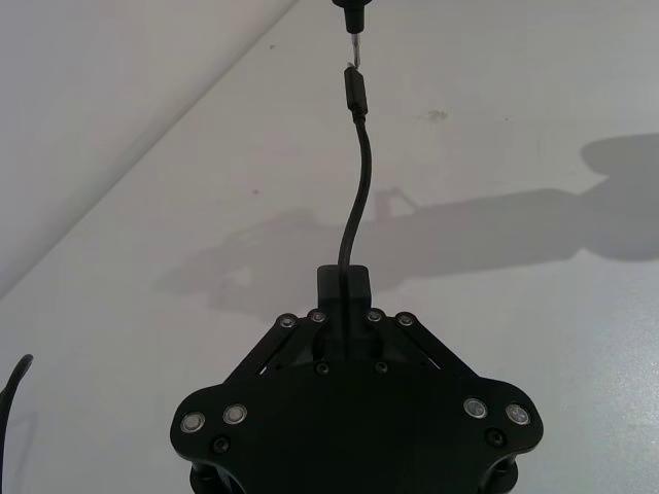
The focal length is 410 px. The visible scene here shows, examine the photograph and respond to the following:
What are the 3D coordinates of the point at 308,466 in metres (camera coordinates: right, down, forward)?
(-0.004, 0.048, 0.088)

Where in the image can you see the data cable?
(357, 197)

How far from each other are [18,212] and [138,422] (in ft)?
0.82

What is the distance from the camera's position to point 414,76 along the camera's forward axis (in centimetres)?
46.5

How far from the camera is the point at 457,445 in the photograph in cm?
9.2

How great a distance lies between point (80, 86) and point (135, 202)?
13.1 cm

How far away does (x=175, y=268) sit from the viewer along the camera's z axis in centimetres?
36.4

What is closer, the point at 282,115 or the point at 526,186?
the point at 526,186

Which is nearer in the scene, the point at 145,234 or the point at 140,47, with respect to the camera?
the point at 145,234

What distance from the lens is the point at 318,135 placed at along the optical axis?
1.452 feet

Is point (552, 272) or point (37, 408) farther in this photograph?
point (37, 408)

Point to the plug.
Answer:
(355, 92)

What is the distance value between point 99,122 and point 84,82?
0.138 ft

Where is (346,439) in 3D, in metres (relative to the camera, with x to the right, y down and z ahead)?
(0.004, 0.045, 0.094)

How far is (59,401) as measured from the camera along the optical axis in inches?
12.23

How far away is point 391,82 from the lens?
466 mm

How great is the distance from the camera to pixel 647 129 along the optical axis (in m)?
0.33

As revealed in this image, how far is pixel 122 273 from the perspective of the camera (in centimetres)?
37.8

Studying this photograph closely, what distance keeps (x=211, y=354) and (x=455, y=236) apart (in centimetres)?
20.3
